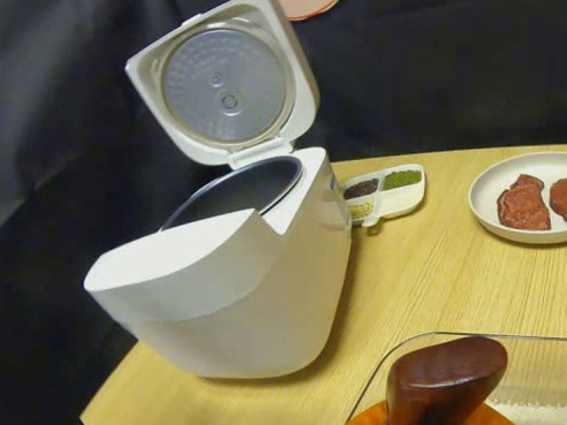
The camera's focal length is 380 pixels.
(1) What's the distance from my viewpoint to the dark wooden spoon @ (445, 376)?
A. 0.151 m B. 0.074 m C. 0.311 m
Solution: B
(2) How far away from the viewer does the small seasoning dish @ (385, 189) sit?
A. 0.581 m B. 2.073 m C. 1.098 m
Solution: A
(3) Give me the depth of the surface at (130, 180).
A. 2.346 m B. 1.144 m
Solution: B
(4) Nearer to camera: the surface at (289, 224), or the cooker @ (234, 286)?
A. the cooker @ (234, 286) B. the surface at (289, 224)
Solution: A
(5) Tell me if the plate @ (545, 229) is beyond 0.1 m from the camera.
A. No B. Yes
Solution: B
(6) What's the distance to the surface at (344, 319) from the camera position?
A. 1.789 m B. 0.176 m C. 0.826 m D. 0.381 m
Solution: D
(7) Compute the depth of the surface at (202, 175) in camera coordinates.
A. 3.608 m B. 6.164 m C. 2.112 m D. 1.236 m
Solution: D
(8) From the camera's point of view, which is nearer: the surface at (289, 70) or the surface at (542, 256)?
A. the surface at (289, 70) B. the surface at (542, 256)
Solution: B
